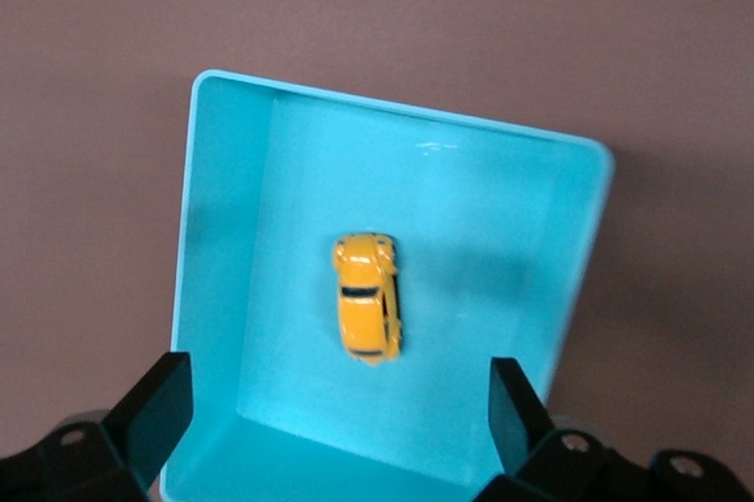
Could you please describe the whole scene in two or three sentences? A yellow toy car sits inside a light blue, square-shaped plastic bin on a plain brownish surface. Two black gripper fingers reach into view from the lower left and lower right corners.
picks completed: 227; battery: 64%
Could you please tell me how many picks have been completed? 227 picks
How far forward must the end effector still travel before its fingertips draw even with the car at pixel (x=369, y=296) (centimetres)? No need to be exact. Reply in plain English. Measured along the approach axis, the fingertips are short of the car at pixel (x=369, y=296) by 22 centimetres.
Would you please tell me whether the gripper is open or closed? The gripper is open.
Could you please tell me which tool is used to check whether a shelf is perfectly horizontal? A spirit level
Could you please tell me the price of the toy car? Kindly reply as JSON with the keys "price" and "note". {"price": null, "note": "The price can't be told from the photo."}
